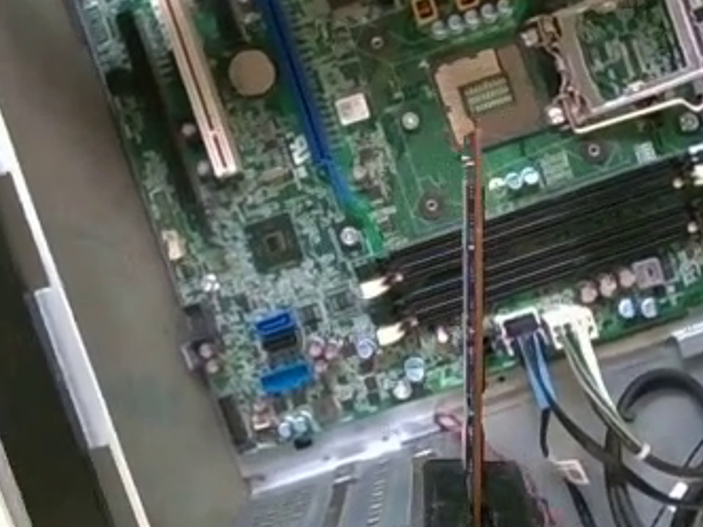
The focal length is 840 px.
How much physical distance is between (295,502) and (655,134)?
222 mm

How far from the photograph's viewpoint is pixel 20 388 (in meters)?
0.23

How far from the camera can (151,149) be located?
0.38 meters

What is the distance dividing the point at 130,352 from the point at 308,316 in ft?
0.29

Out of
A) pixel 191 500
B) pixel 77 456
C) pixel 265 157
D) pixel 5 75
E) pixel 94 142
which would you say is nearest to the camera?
pixel 77 456

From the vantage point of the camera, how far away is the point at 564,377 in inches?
15.05

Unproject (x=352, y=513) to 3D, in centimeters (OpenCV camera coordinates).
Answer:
(0.1, 9.6, 32.8)

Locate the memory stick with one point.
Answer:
[475, 350]

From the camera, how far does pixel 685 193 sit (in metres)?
0.35

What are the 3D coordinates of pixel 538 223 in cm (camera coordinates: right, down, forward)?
(8.2, -1.8, 35.9)

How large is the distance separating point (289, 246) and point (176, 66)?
0.09m

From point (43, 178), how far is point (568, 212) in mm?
209

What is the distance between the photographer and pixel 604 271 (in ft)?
1.18

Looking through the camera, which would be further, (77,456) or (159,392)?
(159,392)

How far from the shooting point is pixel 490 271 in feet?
1.19

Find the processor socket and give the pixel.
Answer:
[636, 53]

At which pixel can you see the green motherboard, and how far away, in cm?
[352, 94], 36.6 cm

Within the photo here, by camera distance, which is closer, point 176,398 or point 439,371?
point 176,398

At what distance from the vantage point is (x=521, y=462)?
38.4cm

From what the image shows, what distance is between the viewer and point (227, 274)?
0.38m
